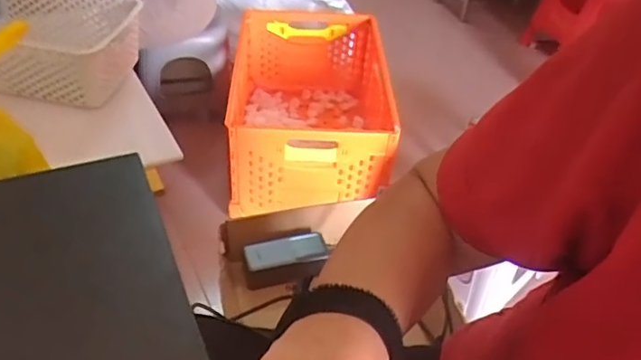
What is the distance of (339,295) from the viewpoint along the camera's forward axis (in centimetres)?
26.6

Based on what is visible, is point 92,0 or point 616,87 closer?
point 616,87

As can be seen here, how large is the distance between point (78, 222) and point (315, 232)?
0.469 metres

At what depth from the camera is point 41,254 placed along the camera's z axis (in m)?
0.469

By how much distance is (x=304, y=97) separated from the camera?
1930 millimetres

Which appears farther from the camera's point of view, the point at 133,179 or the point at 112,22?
the point at 112,22

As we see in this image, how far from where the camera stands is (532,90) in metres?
0.280

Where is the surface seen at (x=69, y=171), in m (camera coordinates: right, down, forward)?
(-0.208, -0.007, 0.450)

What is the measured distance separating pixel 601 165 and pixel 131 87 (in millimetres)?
847

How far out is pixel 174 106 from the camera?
1.720 m

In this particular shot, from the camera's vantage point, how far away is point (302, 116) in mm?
1839

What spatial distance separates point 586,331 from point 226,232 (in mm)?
638

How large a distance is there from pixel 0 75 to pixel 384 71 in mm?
911

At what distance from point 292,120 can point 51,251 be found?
1.380 m

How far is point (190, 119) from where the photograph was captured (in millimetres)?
1767

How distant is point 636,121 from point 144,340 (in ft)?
1.396

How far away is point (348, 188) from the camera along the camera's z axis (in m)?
1.389

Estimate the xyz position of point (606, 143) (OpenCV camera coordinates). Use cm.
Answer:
(11.7, -1.5, 23.6)

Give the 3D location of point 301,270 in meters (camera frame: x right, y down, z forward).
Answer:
(-0.030, 0.138, 0.852)

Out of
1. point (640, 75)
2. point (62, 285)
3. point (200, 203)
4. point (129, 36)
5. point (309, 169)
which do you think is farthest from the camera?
point (200, 203)

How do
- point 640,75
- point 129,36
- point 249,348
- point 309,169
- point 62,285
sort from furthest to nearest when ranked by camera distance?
point 309,169
point 129,36
point 62,285
point 249,348
point 640,75

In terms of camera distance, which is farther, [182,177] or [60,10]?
[182,177]

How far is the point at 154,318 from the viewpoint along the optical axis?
494 mm
